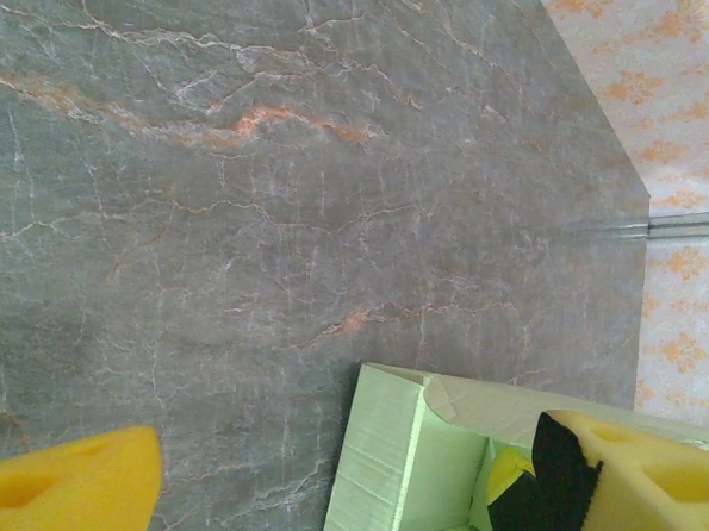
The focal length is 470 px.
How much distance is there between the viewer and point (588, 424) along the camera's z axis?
3.18 inches

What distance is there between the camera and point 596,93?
534 mm

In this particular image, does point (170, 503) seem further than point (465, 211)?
No

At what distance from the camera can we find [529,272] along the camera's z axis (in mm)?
406

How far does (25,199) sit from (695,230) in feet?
2.847

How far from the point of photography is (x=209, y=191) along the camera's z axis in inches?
7.50

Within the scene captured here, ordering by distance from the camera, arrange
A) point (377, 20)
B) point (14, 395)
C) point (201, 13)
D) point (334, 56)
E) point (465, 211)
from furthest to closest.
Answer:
point (465, 211)
point (377, 20)
point (334, 56)
point (201, 13)
point (14, 395)

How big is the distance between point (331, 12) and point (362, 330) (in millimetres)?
168

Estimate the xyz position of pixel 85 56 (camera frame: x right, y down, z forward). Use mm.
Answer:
(-93, -72, 157)

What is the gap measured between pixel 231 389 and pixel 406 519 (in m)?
0.157

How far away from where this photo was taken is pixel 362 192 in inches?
10.10

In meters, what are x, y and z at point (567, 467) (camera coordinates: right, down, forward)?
(0.035, 0.033, 0.078)

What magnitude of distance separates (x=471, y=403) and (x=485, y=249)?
0.554ft

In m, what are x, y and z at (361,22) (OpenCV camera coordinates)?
(0.004, -0.135, 0.257)

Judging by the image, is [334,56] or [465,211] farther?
[465,211]

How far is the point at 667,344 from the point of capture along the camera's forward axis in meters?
0.725

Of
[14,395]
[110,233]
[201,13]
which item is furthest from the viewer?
[201,13]

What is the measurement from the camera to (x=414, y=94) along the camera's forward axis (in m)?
0.291

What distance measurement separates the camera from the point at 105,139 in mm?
161

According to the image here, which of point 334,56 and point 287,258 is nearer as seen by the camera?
point 287,258

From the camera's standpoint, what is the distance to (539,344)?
1.375 ft

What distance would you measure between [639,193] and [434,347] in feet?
1.730

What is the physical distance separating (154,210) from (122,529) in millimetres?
124
